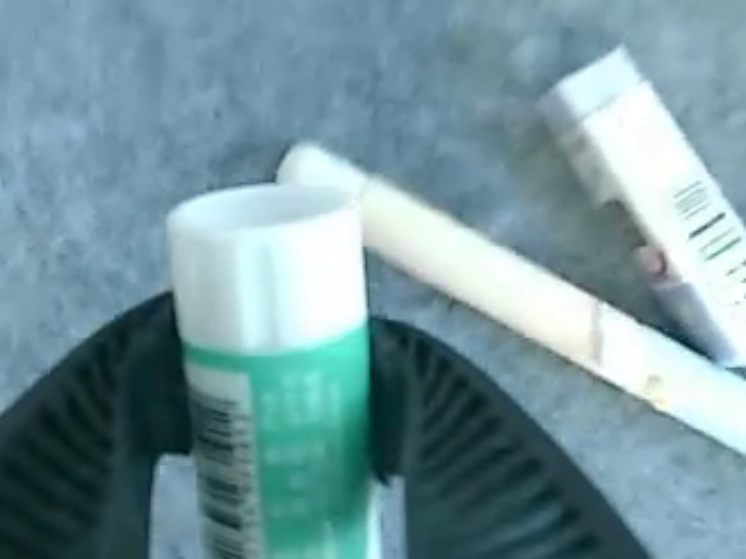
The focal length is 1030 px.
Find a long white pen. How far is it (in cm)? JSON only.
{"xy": [626, 354], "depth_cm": 18.3}
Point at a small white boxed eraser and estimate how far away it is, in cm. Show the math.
Location: (671, 208)
Opposite edges: (636, 234), (716, 181)
Apparent span = sqrt((716 - 636)^2 + (234 - 181)^2) = 96 px
True span ≈ 1.7 cm
Depth = focal length * true span / apparent span = 1030 * 1.7 / 96 = 18.2 cm
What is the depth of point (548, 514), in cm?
9.0
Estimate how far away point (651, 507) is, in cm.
18.6
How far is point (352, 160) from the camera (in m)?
0.20
